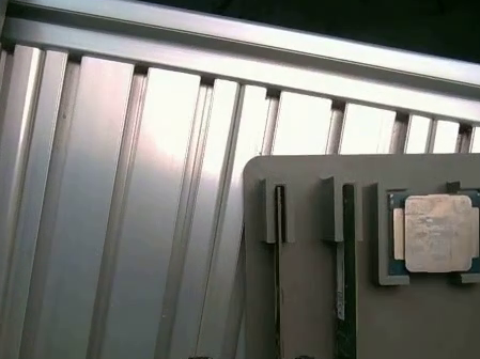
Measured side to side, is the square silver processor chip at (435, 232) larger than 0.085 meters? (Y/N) N.
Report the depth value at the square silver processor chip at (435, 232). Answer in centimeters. Measured from the camera, the square silver processor chip at (435, 232) is 23.3 centimeters away.
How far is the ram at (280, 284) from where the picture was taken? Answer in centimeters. Along the camera's viewing axis, the ram at (280, 284) is 23.4 centimeters out.
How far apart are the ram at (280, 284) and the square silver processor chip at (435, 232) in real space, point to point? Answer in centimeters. The ram at (280, 284) and the square silver processor chip at (435, 232) sit about 9.1 centimeters from each other.
